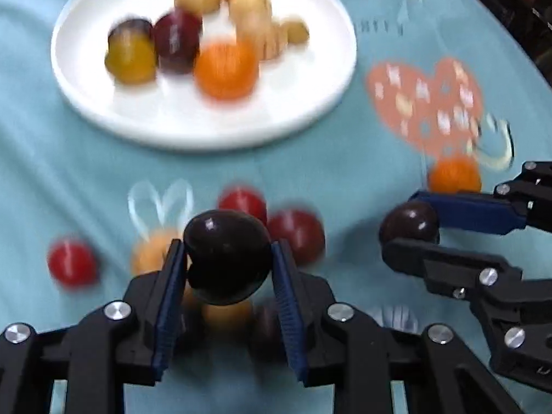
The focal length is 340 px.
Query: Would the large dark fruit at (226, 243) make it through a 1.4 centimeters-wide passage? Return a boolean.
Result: False
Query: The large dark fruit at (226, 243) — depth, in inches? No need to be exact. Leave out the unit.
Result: 4
